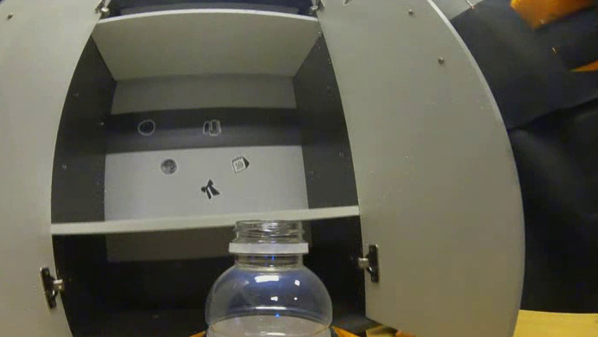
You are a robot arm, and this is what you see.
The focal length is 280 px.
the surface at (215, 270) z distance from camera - 22.0 inches
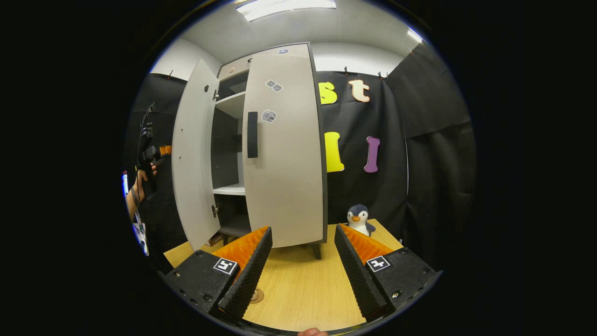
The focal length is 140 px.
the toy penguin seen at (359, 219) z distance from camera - 20.2 inches
